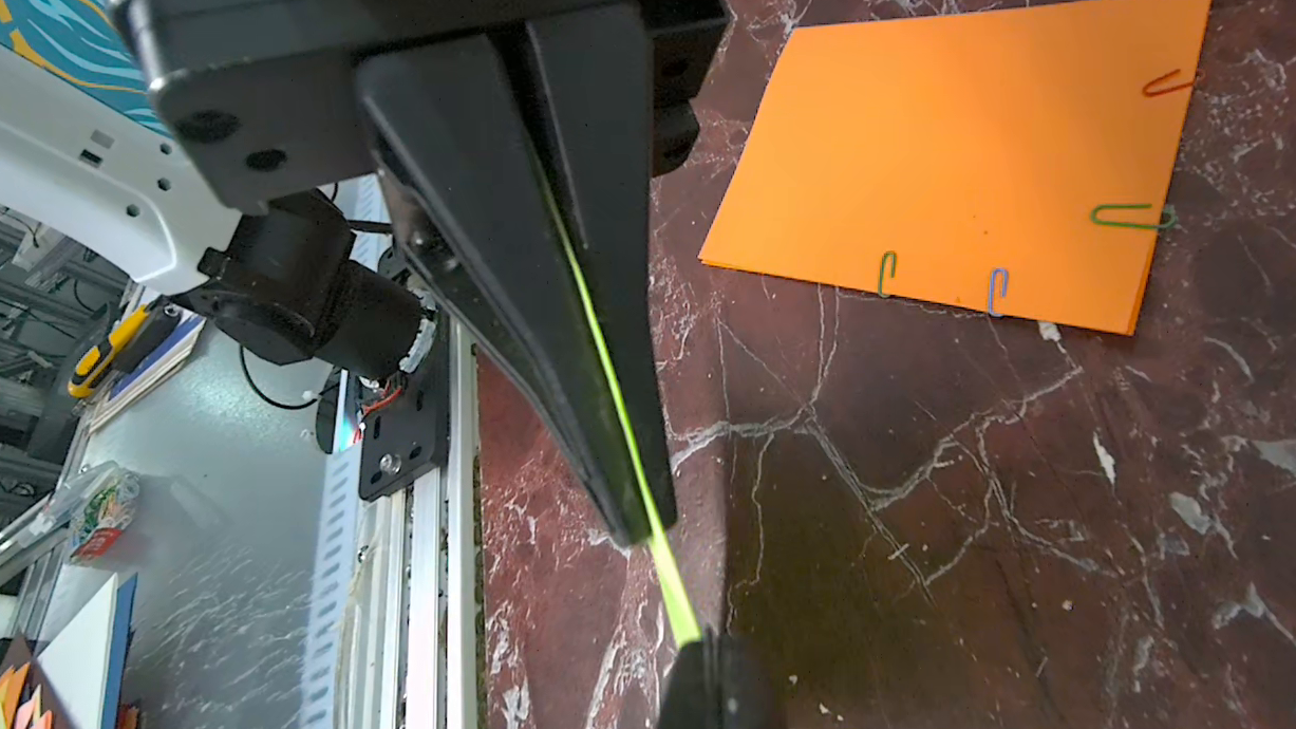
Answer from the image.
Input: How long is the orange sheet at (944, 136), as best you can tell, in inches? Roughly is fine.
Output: 8
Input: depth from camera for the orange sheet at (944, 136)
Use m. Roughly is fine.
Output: 0.34
